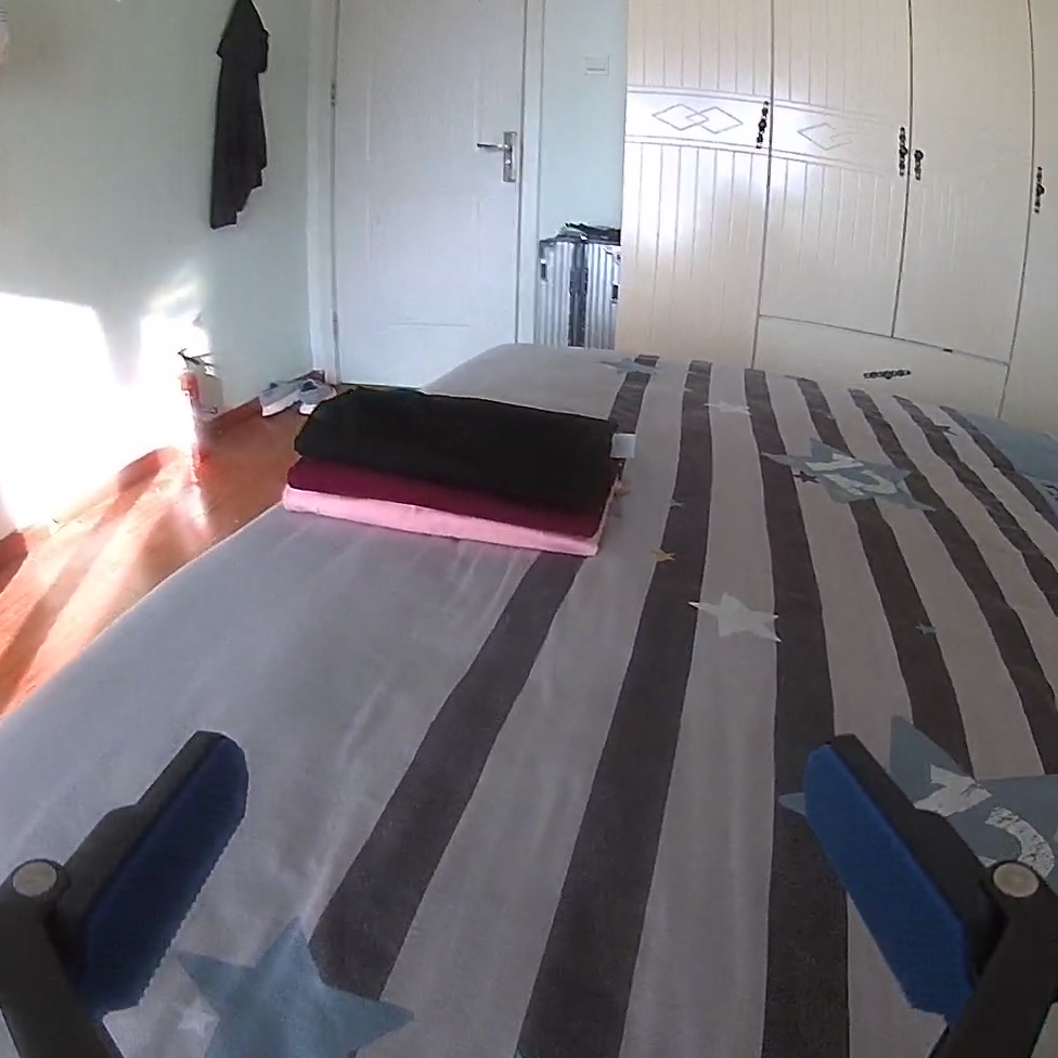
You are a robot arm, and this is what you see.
I'd like the distance from the camera to the maroon garment at (325, 477).
(a) 28 centimeters
(b) 59 centimeters
(c) 259 centimeters
(d) 124 centimeters
(b) 59 centimeters

The length of the black garment at (464, 442) is what?
(a) 62 centimeters
(b) 6 centimeters
(c) 13 centimeters
(d) 29 centimeters
(d) 29 centimeters

The black garment at (464, 442) and the maroon garment at (325, 477): distance?
(a) 7 centimeters
(b) 13 centimeters
(b) 13 centimeters

Which of these is closer to the viewer: the striped bedspread at (518, 946) or the black garment at (464, 442)?
(a) the striped bedspread
(b) the black garment
(a) the striped bedspread

